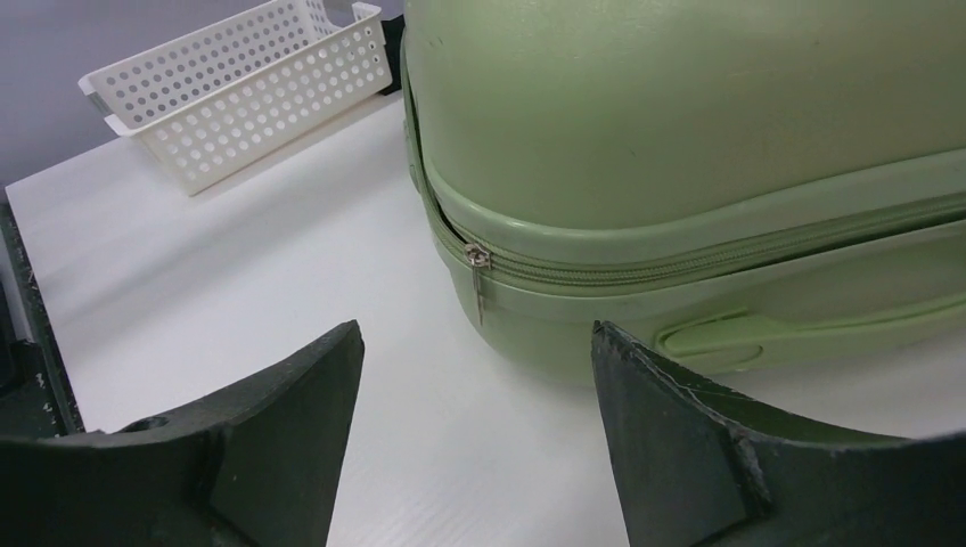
<question>Which way is the moulded green handle from the fingertips, left or right, and how far (centimetres)? Round it. Say it as you would aloud.</question>
<answer>Right eleven centimetres</answer>
<question>Forward gap along the approach axis between gripper tips and the moulded green handle (centimetres)? Round it. Say it as you would aloud.</question>
<answer>Three centimetres</answer>
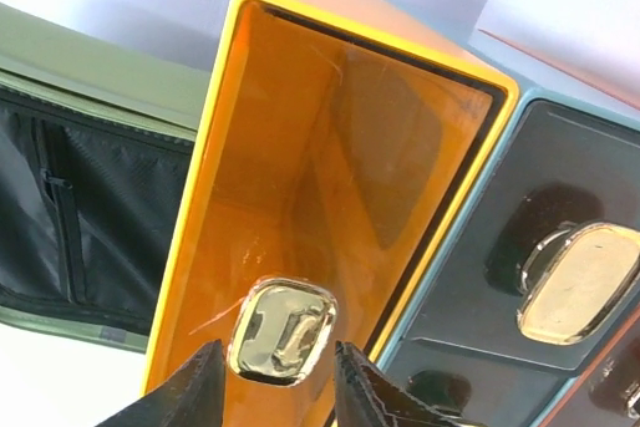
<question>Which way is the gold knob seen at (584, 264) from the fingertips, left or right, and how far (centimetres)? Round it. Say it as you would aloud.</question>
<answer>Right eight centimetres</answer>
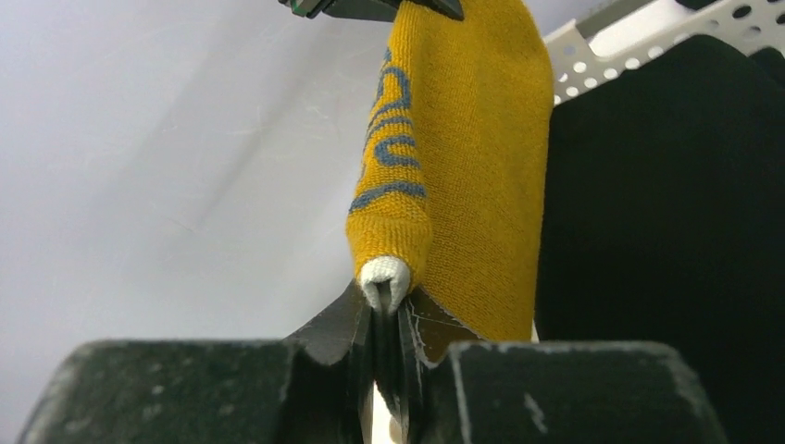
<question>Which way is the perforated basket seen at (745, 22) from the fingertips, left or right, and how far (centimetres)? Round it. Say it as you would aloud.</question>
<answer>Right twenty-one centimetres</answer>
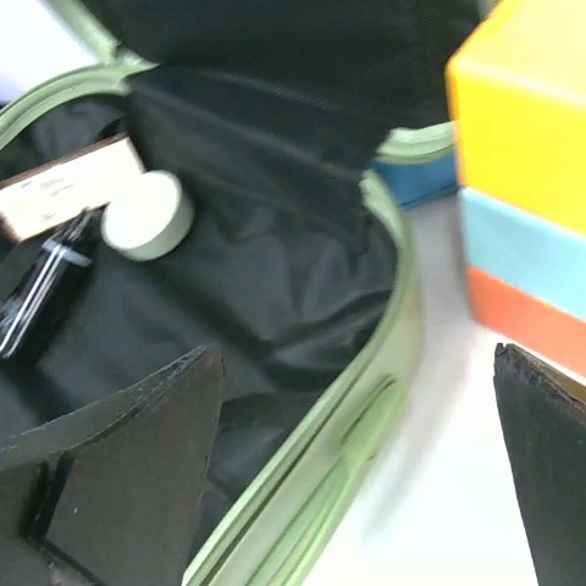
<question>Which way is the tag from the fingertips, left or right, and how far (centimetres)? Round it. Say it as you would aloud.</question>
<answer>Left twenty-nine centimetres</answer>
